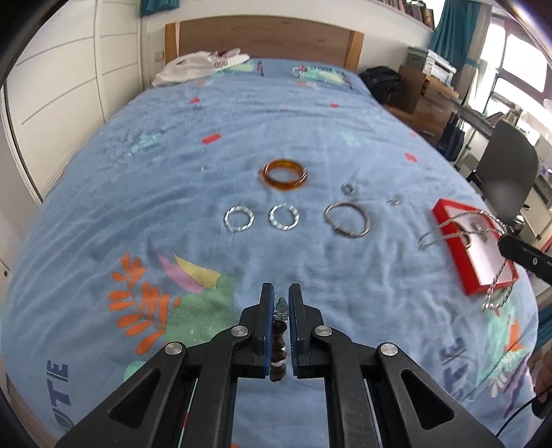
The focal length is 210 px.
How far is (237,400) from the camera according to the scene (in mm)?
159

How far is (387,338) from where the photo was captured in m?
0.21

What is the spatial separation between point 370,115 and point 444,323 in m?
0.81

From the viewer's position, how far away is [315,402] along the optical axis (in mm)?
163

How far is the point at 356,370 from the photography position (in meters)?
0.06

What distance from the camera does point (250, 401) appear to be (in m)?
0.16

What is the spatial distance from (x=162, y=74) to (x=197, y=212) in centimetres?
130.0

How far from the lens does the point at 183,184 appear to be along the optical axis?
0.32 m

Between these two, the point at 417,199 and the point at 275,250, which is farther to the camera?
the point at 417,199

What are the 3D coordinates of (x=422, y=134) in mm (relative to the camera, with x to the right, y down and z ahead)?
(1288, -919, 1459)

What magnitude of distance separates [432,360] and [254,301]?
0.25 m

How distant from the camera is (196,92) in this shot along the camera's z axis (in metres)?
0.71

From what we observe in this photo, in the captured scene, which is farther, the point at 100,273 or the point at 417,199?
the point at 417,199

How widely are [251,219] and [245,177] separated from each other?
9.4 centimetres

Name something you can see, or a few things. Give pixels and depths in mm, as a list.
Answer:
- beads (278, 339): 104 mm
- bed (172, 145): 405 mm

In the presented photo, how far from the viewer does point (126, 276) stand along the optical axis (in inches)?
8.67

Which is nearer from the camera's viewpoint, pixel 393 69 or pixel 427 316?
pixel 427 316

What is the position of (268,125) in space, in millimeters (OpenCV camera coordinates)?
(-31, -280, 493)
